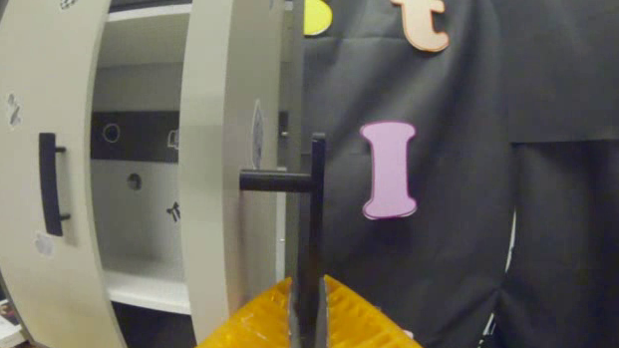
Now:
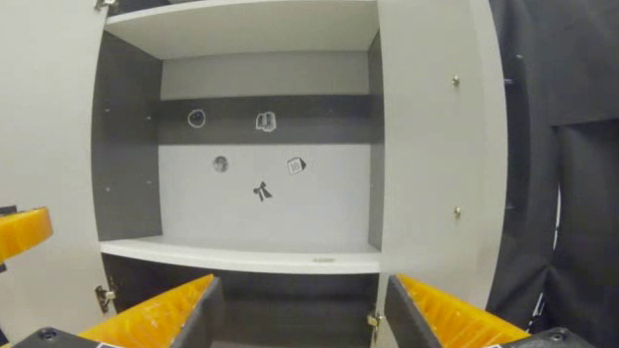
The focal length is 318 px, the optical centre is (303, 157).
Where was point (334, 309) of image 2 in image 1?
hidden
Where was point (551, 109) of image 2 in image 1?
[512, 124]
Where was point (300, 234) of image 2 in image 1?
hidden
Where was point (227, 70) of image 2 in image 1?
[141, 82]
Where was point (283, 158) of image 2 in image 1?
hidden
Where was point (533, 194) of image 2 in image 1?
[485, 216]
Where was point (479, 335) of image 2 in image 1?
on the gripper
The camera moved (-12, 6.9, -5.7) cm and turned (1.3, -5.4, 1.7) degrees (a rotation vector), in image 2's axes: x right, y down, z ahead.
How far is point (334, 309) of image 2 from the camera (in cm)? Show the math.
Match in image 1: hidden, so can't triangulate
Estimated depth ≈ 65.8 cm
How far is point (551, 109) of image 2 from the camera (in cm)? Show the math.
Match in image 1: (512, 124)
Lens distortion: too large to triangulate
Estimated depth ≈ 85.8 cm
